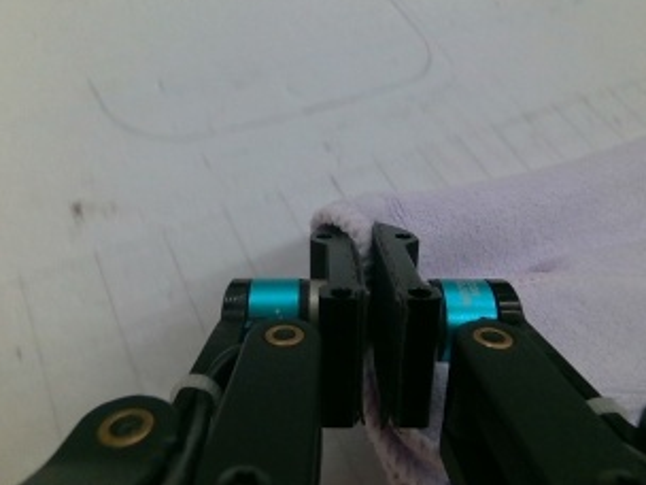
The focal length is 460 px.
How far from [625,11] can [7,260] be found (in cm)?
33.1

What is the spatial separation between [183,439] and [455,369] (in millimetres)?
41

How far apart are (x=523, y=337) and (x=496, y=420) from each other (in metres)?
0.019

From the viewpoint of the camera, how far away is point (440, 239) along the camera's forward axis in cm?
14.8

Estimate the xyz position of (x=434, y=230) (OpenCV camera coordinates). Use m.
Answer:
(0.036, -0.004, 0.148)

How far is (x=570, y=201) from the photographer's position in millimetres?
174

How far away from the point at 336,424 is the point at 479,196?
109mm

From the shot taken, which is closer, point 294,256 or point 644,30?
point 294,256

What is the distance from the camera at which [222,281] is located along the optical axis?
133mm

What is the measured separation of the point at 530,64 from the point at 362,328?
0.638 feet

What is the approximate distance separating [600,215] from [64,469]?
0.186m

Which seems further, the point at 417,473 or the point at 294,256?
the point at 294,256

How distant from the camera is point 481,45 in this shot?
0.724 ft

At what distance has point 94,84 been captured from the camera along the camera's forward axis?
0.161m

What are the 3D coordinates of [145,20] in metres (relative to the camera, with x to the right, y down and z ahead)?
(-0.072, -0.090, 0.183)

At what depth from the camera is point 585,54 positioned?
0.236 metres

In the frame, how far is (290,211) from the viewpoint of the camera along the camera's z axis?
15.0 centimetres

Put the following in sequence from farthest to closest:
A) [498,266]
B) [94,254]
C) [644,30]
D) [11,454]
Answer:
[644,30] → [498,266] → [94,254] → [11,454]

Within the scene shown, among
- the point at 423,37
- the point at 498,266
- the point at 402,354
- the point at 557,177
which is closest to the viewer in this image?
the point at 402,354

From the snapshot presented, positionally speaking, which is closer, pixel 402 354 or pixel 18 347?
pixel 402 354

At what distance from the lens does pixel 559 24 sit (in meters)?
0.246

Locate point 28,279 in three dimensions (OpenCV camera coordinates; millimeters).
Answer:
(-79, 10, 122)

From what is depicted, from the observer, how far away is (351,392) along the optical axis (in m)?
0.083
